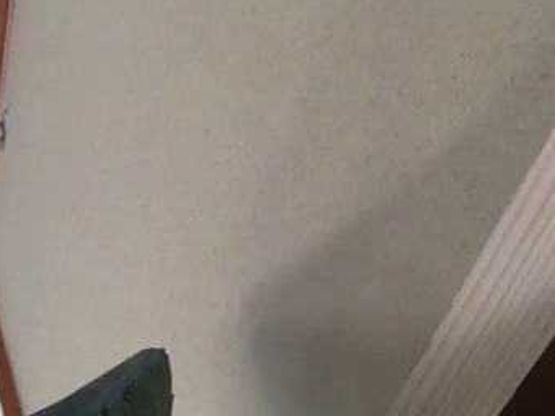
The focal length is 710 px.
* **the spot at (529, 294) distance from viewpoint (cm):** 9.4
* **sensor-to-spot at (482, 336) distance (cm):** 10.0
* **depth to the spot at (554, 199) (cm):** 9.1
